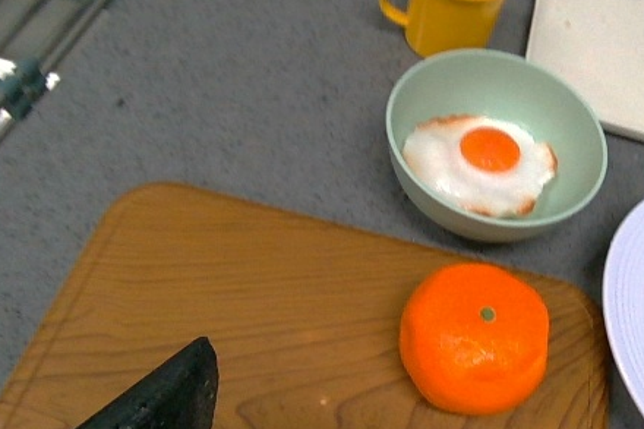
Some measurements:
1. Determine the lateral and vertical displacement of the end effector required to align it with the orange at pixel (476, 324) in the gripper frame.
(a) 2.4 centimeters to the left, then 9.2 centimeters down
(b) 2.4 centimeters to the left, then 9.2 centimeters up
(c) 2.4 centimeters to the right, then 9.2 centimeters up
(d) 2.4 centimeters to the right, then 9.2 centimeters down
d
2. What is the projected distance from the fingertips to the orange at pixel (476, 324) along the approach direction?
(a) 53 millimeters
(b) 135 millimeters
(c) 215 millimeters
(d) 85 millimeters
b
